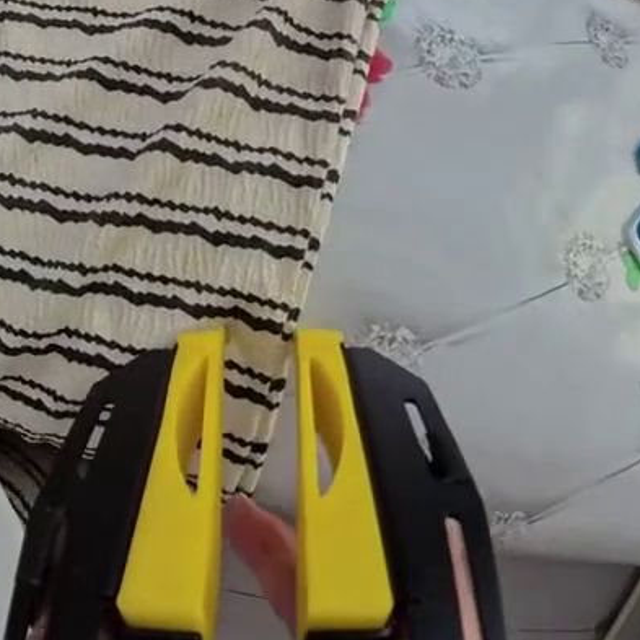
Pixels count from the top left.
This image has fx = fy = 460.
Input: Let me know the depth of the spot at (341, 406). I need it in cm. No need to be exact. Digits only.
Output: 9
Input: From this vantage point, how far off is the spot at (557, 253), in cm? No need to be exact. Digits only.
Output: 19
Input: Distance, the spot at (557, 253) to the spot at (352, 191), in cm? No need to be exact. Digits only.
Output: 9
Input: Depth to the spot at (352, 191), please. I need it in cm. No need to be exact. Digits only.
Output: 17
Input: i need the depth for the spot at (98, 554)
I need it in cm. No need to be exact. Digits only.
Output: 6
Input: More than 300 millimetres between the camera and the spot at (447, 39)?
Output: no
